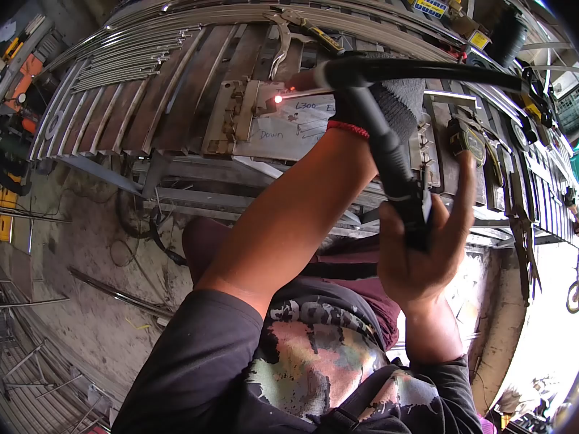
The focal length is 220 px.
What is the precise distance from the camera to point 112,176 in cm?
81.3

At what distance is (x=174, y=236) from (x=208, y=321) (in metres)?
1.069

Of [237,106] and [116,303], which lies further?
[116,303]

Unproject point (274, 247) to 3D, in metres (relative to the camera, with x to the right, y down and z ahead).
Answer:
(-0.015, 0.030, 0.224)

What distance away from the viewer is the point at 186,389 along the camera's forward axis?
141 millimetres

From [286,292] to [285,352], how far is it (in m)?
0.177

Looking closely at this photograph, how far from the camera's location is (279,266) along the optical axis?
0.241 m

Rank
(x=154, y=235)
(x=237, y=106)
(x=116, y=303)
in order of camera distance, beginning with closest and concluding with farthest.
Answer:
(x=237, y=106) < (x=154, y=235) < (x=116, y=303)

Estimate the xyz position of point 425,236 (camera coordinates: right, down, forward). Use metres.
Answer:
(0.131, 0.018, 0.186)

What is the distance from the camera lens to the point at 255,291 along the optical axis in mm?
254

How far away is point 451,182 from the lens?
0.303m

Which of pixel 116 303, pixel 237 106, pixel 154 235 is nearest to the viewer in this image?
pixel 237 106

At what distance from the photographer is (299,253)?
234 mm

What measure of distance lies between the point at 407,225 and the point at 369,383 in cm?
19.0

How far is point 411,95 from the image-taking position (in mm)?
172

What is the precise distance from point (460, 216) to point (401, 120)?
0.102 meters

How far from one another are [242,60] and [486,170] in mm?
502

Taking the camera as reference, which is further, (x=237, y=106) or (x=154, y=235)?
(x=154, y=235)

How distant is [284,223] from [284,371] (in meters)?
0.177

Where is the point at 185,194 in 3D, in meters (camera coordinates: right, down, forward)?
(-0.560, -0.124, 1.114)

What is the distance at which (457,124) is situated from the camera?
28.3cm

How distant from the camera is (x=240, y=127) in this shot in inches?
11.03
